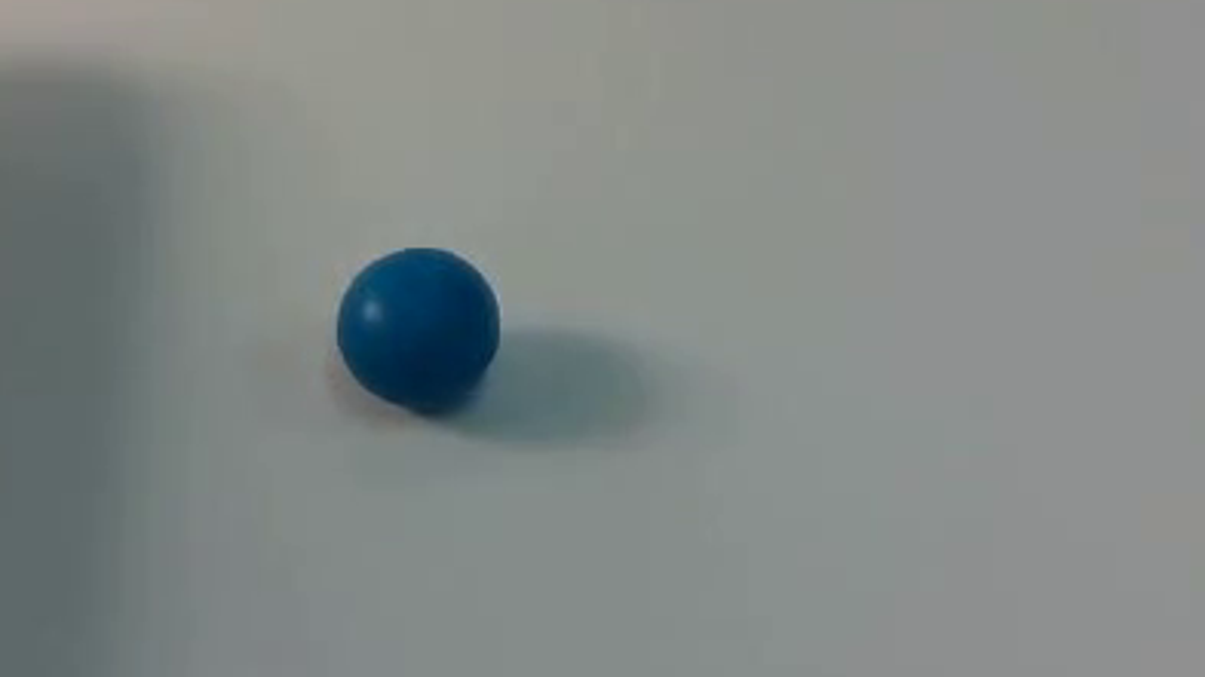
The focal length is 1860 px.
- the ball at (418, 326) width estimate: 43 mm
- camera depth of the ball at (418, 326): 490 mm
